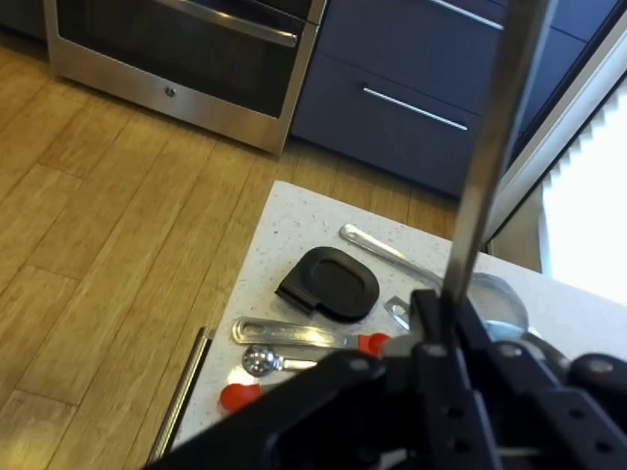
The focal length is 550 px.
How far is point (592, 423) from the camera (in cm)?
9.6
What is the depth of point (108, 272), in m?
1.384
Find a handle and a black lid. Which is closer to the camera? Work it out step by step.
Handle: pixel (493, 141), depth ≈ 11.9 cm
Black lid: pixel (335, 284), depth ≈ 39.9 cm
Comparison: 11.9 < 39.9
Closer: handle
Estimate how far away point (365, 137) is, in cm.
175.3
